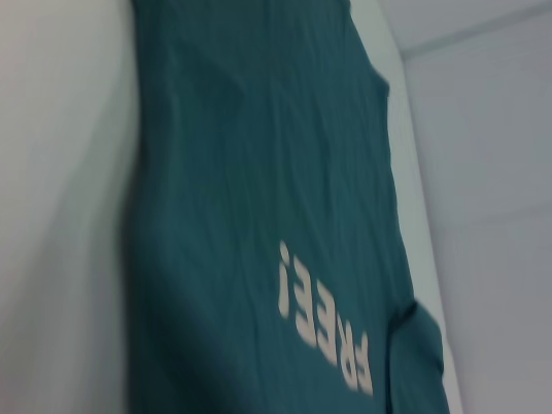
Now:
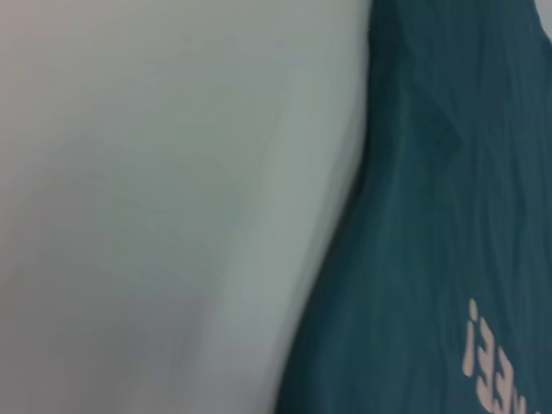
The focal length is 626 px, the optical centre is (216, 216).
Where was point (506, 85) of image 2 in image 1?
[295, 36]
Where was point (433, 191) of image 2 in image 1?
[223, 142]
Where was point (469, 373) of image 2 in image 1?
[285, 310]
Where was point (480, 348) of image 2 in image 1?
[295, 285]
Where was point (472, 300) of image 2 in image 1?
[282, 241]
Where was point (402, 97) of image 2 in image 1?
[172, 53]
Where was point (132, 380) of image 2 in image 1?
out of view
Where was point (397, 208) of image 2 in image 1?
[180, 163]
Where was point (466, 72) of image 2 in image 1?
[248, 25]
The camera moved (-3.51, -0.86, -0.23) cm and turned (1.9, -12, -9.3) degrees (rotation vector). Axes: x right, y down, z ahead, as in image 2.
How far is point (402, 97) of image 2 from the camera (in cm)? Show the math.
In image 1: (172, 53)
Lens distortion: small
Without the rotation = (172, 53) rotated by (-1.9, 12, 9.3) degrees = (329, 79)
Parallax in x = 329 − 402 = -73 px
Pixels from centre = 329 − 216 = 113 px
Depth = (focal length × move right − pixels from centre × move ahead) / parallax = (626 × (-3.51) − 113 × (-0.23)) / (-73) = (-2197.26 − (-25.99)) / (-73) = -2171.27 / (-73) = 29.7 cm
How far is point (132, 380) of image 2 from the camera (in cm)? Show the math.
In image 1: out of view, so can't triangulate
Depth by eye ≈ 15.2 cm
